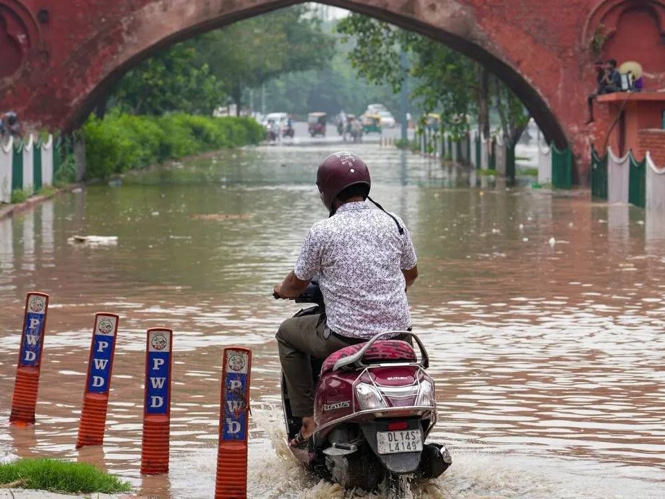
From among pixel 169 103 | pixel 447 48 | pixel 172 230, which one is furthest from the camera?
pixel 169 103

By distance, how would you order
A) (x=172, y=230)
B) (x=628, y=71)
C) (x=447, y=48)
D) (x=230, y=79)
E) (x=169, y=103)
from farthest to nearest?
(x=230, y=79), (x=169, y=103), (x=447, y=48), (x=628, y=71), (x=172, y=230)

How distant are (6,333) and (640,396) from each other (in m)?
5.37

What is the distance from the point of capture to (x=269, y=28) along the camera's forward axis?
77.9 meters

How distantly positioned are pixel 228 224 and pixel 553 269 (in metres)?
8.20

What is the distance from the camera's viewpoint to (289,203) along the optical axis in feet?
94.5

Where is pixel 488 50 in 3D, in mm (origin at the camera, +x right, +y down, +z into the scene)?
(3767, -4808, 36316)

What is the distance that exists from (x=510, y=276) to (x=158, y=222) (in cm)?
928

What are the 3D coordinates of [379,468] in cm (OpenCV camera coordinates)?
(20, 94, 649)

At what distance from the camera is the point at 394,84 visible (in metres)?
44.3

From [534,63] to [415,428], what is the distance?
31.0 metres

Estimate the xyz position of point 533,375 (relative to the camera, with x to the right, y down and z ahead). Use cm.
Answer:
(133, 84, 996)

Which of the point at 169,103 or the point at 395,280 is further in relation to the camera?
the point at 169,103

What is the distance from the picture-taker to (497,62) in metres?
36.8

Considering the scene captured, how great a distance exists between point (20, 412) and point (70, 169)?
89.5 ft

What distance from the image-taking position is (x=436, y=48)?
44173 millimetres

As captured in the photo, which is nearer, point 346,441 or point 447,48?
point 346,441

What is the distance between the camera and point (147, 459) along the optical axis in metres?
7.23

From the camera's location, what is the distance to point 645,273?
15.9 metres

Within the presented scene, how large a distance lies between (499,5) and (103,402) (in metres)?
29.8

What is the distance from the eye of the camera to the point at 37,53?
37506 millimetres

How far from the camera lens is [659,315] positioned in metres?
12.7

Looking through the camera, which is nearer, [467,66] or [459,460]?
[459,460]
